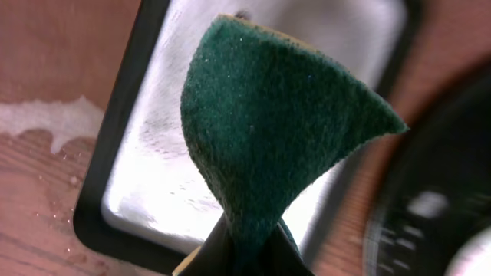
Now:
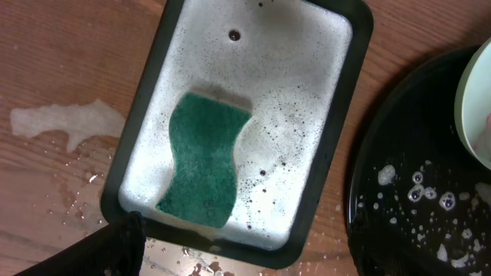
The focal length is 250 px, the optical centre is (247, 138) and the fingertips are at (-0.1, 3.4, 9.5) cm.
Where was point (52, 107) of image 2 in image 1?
[35, 104]
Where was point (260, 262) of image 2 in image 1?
out of view
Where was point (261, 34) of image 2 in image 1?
[278, 16]
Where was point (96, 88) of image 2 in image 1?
[81, 84]
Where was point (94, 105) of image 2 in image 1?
[79, 103]
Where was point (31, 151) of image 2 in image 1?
[16, 150]
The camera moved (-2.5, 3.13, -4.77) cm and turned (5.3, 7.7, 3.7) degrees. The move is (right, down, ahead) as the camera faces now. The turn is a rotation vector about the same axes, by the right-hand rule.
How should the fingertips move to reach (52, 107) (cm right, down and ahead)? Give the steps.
In image 1: (35, 104)
Lens distortion: small
With the camera's turn undone = (35, 104) rotated by (-5.3, -7.7, -3.7) degrees = (-30, 141)
Disparity in x = -30 - 52 = -82 px
Pixels from centre = -30 - 247 = -277 px
Depth = (focal length × move right - pixels from centre × move ahead) / disparity = (250 × (-2.5) - (-277) × (-4.77)) / (-82) = (-625 - 1321.29) / (-82) = -1946.29 / (-82) = 23.7 cm
Right of the camera ≈ -18.7 cm
Down from the camera ≈ -3.0 cm
Offset = (right, down, depth) - fingertips = (-18.7, -3.0, 23.7) - (-0.1, 3.4, 9.5) = (-18.6, -6.4, 14.2) cm
Between the fingers? no
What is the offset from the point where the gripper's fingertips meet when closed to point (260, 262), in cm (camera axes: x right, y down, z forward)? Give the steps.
In image 1: out of view, so can't triangulate
Estimated depth ≈ 23.2 cm
Right of the camera = (x - centre x) × depth / focal length = (260 - 247) × 23.2 / 250 = 1.2 cm
Down from the camera = (y - centre y) × depth / focal length = (262 - 138) × 23.2 / 250 = 11.5 cm
Offset = (right, down, depth) - fingertips = (1.2, 11.5, 23.2) - (-0.1, 3.4, 9.5) = (1.3, 8.1, 13.7) cm
Between the fingers? no
